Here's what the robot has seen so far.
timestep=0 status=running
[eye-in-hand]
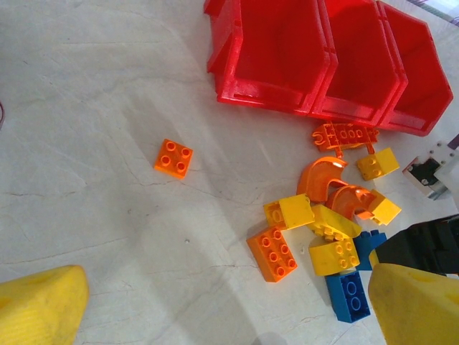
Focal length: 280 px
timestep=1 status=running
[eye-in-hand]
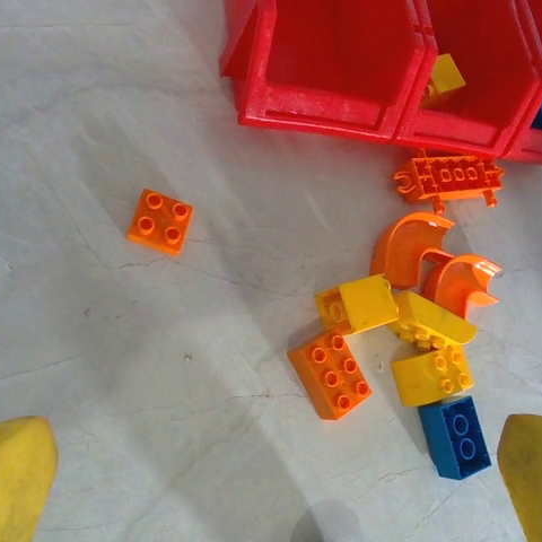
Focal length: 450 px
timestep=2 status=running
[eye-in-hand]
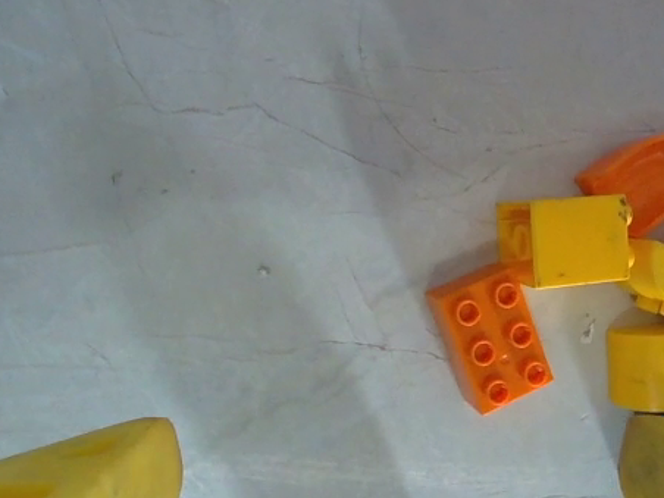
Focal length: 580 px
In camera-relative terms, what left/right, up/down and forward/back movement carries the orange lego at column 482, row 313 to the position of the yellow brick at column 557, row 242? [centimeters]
2.6 right, 2.6 up, 0.7 back
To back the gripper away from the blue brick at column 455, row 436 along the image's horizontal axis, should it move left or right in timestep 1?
left
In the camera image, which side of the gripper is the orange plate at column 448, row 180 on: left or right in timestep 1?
right
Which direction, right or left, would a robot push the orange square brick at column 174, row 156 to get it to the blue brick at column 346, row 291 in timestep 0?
right
